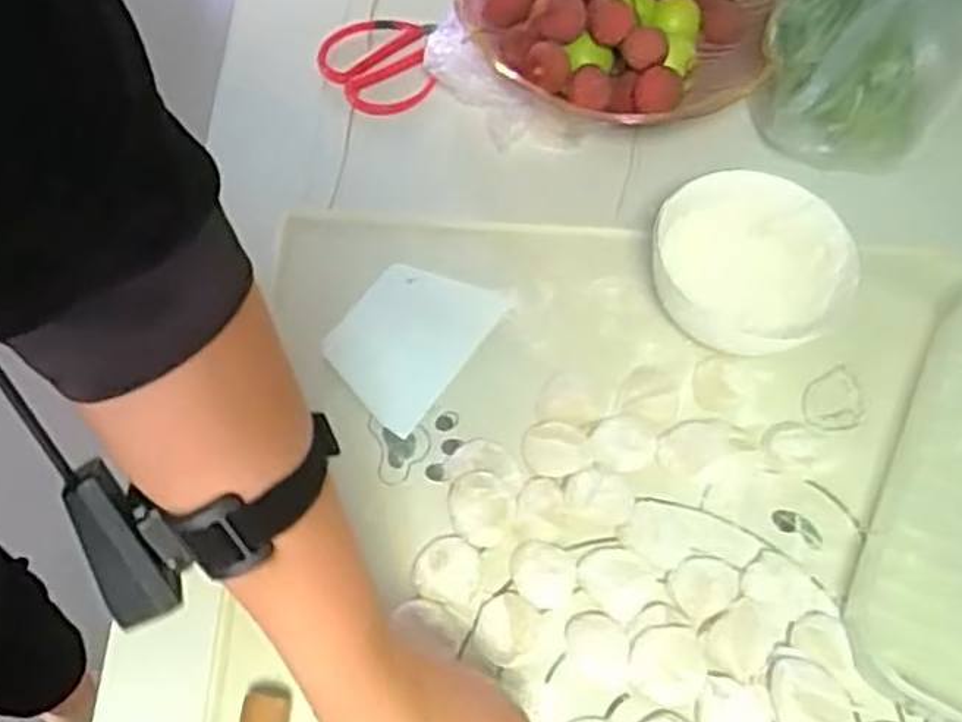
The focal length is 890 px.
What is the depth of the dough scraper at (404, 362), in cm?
61.4
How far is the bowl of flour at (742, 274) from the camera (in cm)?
59.8
